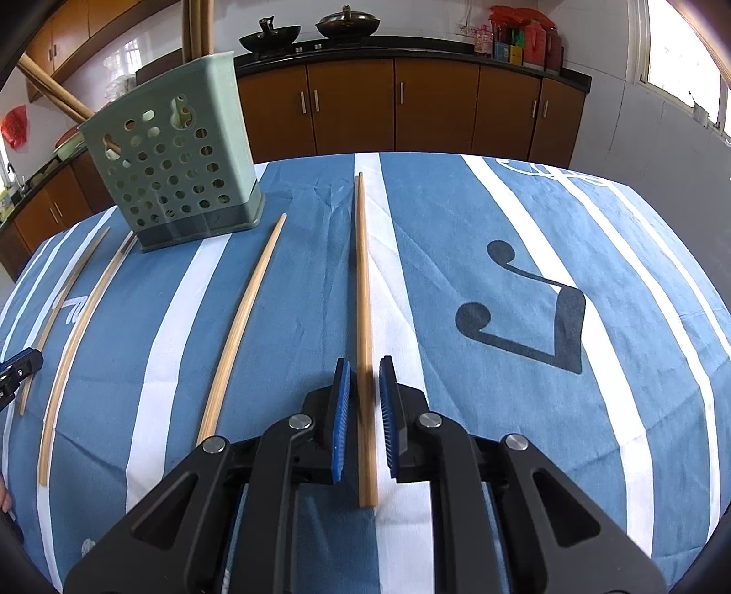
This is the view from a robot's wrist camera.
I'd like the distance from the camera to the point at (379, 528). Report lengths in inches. 3.4
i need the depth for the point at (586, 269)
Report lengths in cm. 17.6
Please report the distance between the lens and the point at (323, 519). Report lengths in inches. 3.5
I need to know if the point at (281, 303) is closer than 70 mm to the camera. No.
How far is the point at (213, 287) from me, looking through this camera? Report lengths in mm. 174
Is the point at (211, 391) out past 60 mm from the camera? Yes.
